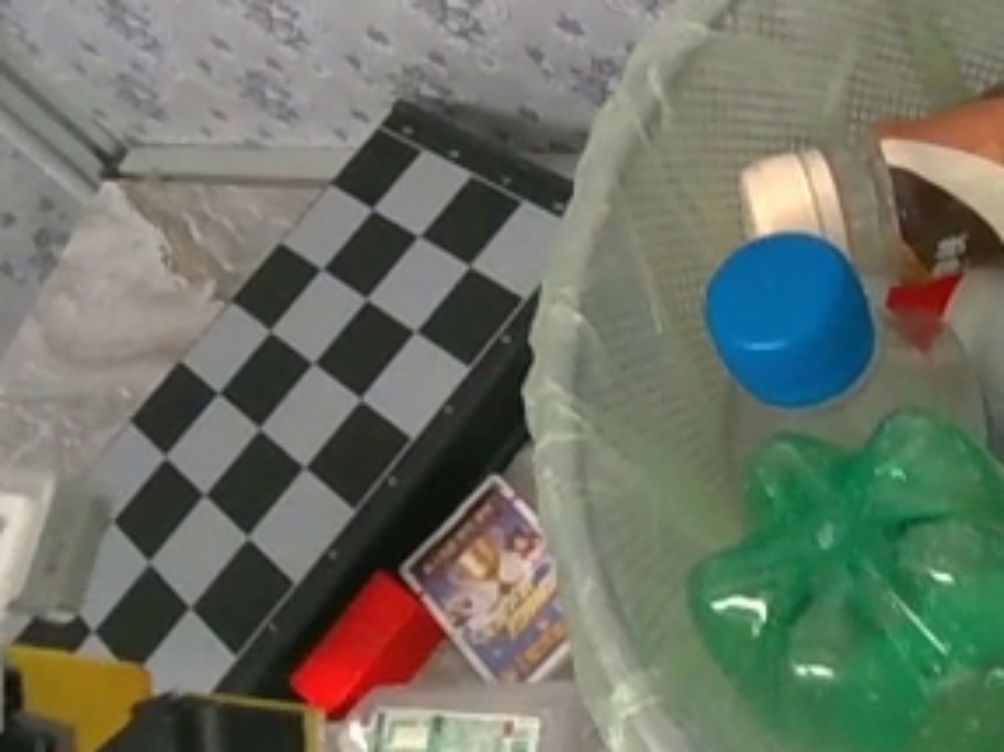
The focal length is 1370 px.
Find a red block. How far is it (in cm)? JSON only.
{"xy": [386, 631], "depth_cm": 56.6}
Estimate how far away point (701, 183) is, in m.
0.295
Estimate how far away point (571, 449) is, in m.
0.252
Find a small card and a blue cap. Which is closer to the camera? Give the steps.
Small card: at (488, 578), depth ≈ 56.9 cm
Blue cap: at (788, 316), depth ≈ 25.6 cm
Comparison: 25.6 < 56.9
Closer to the camera: blue cap
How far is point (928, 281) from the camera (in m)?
0.298
